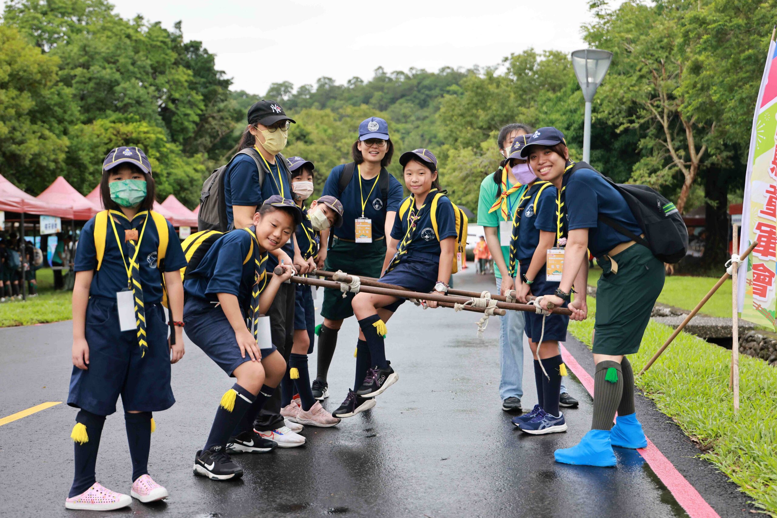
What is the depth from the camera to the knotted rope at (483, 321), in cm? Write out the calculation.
Edges: (454, 304), (482, 337)
Real size across the line of sight ≈ 27.5 cm
Size in the image = √((482 - 454)² + (337 - 304)²) = 43 px
Focal length ≈ 720 px
Distance from the camera = focal length · real size / size in the image = 720 · 27.5 / 43 = 460.5 cm
